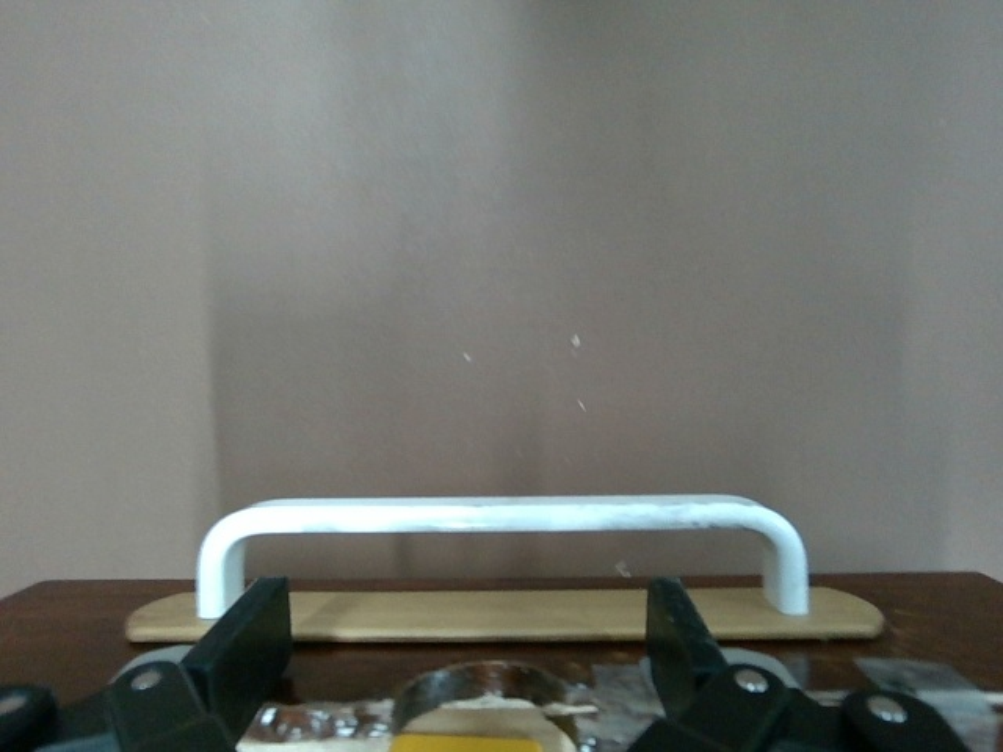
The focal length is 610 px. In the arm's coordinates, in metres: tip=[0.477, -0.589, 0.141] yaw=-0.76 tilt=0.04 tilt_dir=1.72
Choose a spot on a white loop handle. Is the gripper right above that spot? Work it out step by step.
White loop handle: pixel (478, 513)
Where the gripper would land: (472, 591)
Error right in the picture ~ 0.003 m
Error up in the picture ~ 0.023 m
Picture right, in the arm's axes = (cos(yaw), sin(yaw)) = (cos(-0.76), sin(-0.76)) = (0.725, -0.689)
Picture up, in the arm's axes = (-sin(yaw), cos(yaw)) = (0.689, 0.725)
Move = error right * picture right + error up * picture up = 0.003 * (0.725, -0.689) + 0.023 * (0.689, 0.725) = (0.018, 0.015) m
New position = tip + move = (0.477, -0.589) + (0.018, 0.015) = (0.495, -0.574) m
Length of the move = sqrt(0.018**2 + 0.015**2) = 0.023 m
Lined up (within 0.02 m)? 0.023 >= 0.02, so no
